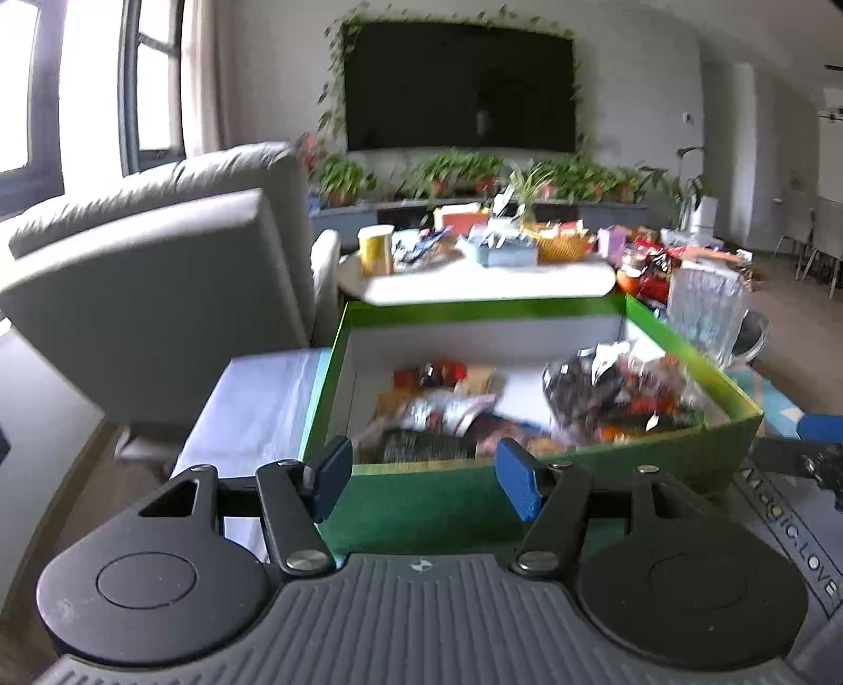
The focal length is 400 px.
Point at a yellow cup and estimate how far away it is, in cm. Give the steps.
Pixel: (376, 248)
Edges: (358, 251), (391, 251)
Size in pixels = 391 - 358 = 33 px
True size ≈ 8.1 cm
Distance from the camera = focal length · true size / size in pixels = 400 · 8.1 / 33 = 98.2 cm
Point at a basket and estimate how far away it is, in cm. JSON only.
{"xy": [561, 245], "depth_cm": 100.6}
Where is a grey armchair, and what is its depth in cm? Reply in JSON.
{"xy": [158, 274], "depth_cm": 44.0}
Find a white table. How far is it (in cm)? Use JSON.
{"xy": [474, 280], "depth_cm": 91.1}
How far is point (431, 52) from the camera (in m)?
1.964
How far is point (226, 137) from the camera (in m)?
1.868
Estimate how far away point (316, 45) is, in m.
1.842
